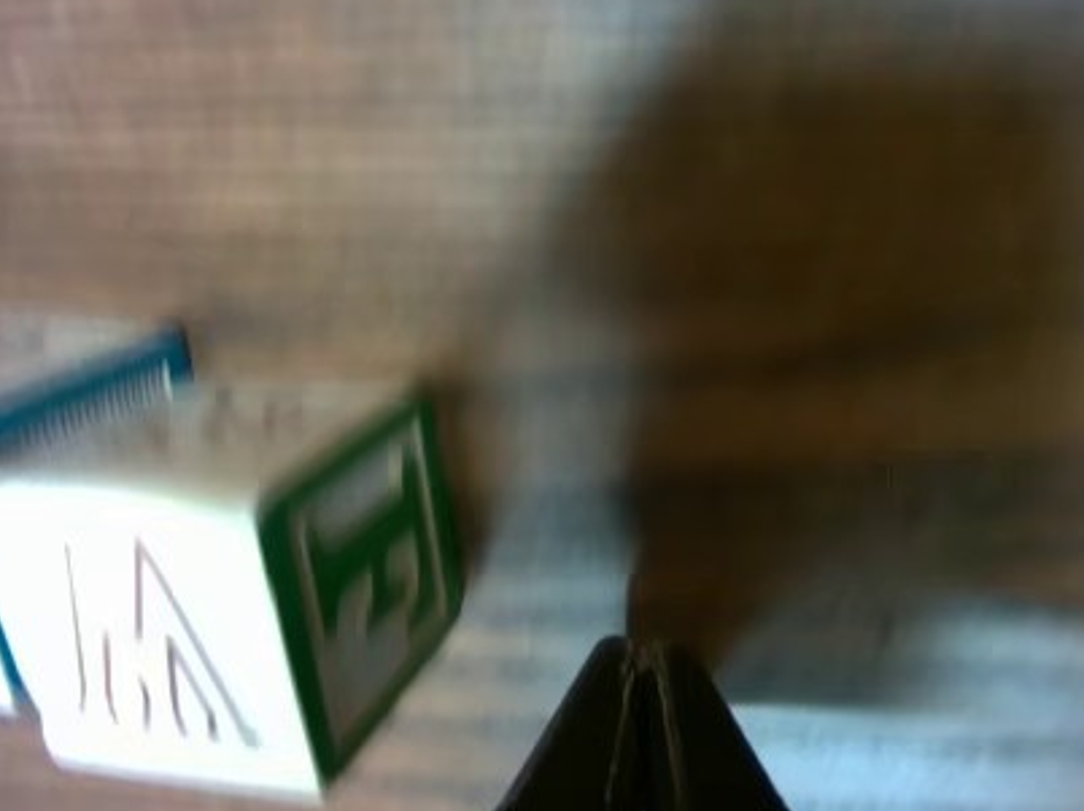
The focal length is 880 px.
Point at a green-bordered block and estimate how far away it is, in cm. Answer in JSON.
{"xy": [219, 559], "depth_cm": 6.9}
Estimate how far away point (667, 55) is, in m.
0.08
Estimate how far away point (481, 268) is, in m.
0.09
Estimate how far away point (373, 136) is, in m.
0.09
